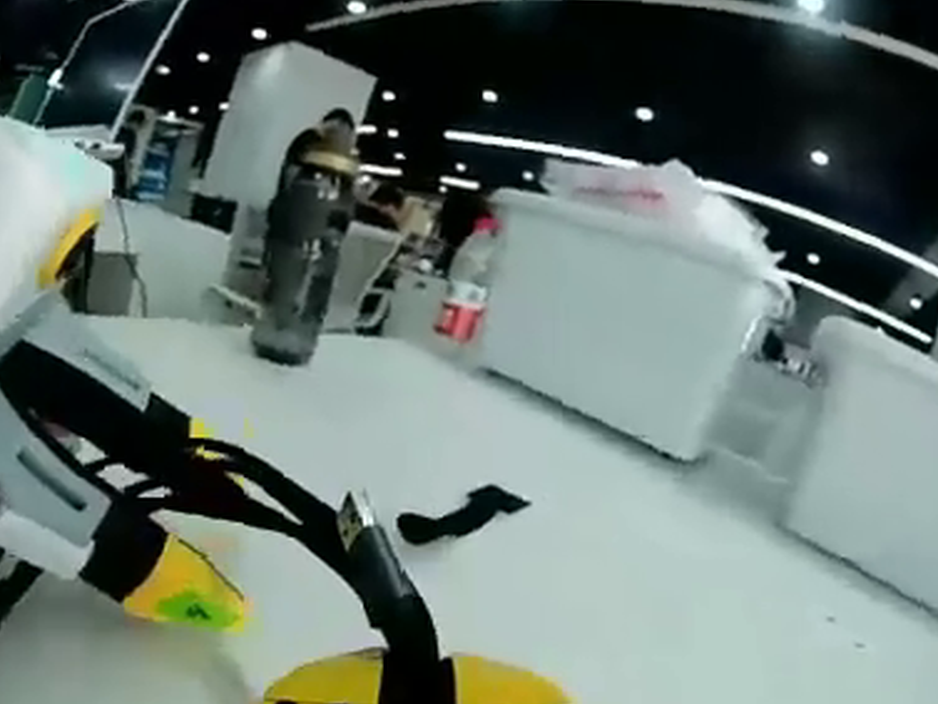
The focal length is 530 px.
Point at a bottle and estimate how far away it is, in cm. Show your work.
Position in the image: (461, 317)
Opposite edges: (455, 339), (485, 218)
Size in the image = √((485 - 455)² + (339 - 218)²) = 125 px
Actual size ≈ 19.6 cm
Distance from the camera = focal length · actual size / size in the image = 530 · 19.6 / 125 = 83.1 cm
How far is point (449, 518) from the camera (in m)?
0.311
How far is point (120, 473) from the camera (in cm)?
23.8
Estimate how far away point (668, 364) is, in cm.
61.4
